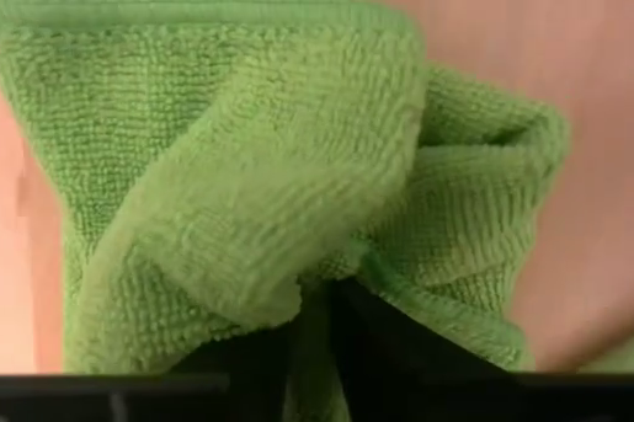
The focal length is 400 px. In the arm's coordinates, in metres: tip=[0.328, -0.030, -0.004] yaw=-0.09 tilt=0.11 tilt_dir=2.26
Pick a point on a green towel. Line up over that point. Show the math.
Green towel: pixel (245, 211)
Going straight down, the gripper lands at: (309, 294)
Error right in the picture ≈ -0.013 m
Error up in the picture ≈ 0.029 m
Picture right, in the arm's axes = (cos(yaw), sin(yaw)) = (cos(-0.09), sin(-0.09)) = (0.996, -0.090)
Picture up, in the arm's axes = (-sin(yaw), cos(yaw)) = (0.090, 0.996)
Move = error right × picture right + error up × picture up = -0.013 × (0.996, -0.090) + 0.029 × (0.090, 0.996) = (-0.010, 0.030) m
Goal = tip + move = (0.328, -0.030) + (-0.010, 0.030) = (0.318, 0.000) m
Length of the move = √((-0.010)² + 0.030²) = 0.032 m
Lined up before moving (within 0.02 m)? 0.032 ≥ 0.02, so no
